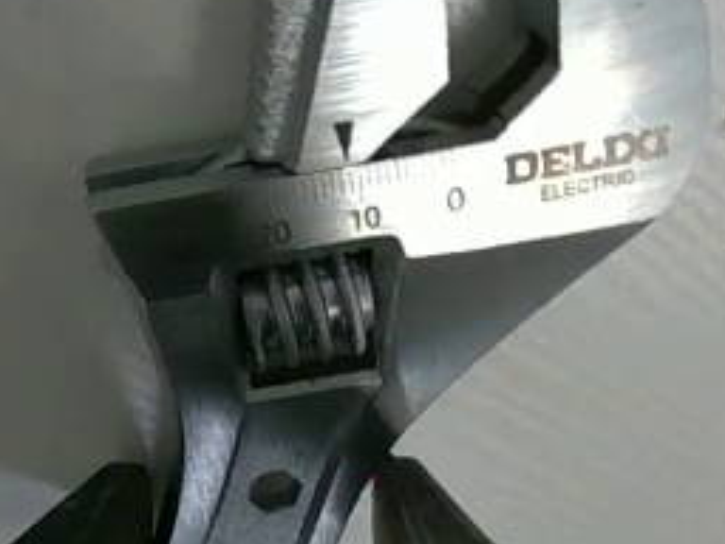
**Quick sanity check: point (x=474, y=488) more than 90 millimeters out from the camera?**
yes

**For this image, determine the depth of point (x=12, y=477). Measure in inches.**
Around 5.5 inches.

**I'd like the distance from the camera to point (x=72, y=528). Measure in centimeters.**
Roughly 11.1 centimeters from the viewpoint.

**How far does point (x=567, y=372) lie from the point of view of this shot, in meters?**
Roughly 0.152 meters from the viewpoint.

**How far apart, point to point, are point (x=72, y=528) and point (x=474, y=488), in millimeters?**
approx 66 millimeters

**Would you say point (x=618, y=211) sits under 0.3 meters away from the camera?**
yes

